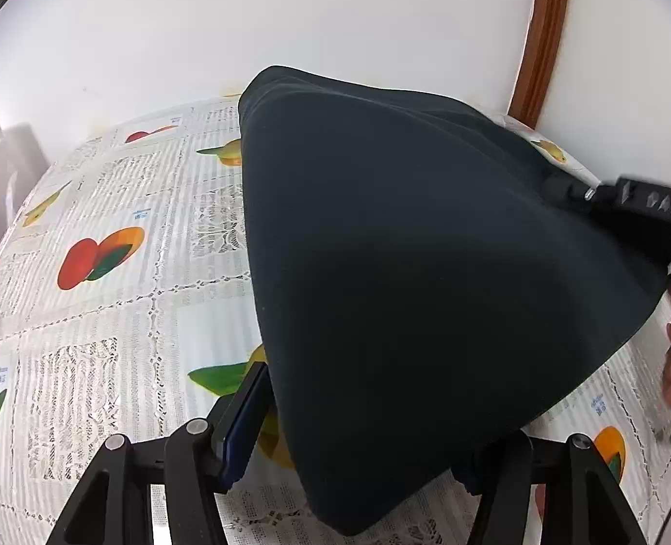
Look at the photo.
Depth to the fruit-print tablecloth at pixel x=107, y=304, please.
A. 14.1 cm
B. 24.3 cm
A
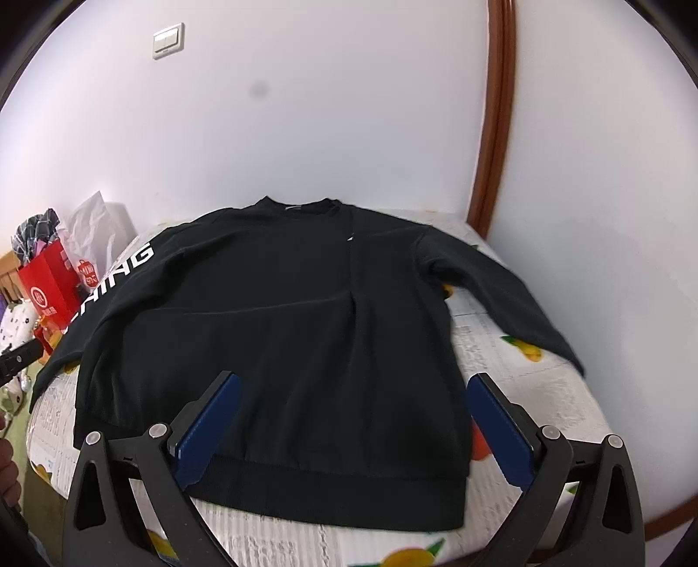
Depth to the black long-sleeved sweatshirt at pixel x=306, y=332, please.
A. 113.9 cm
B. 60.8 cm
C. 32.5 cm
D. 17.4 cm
C
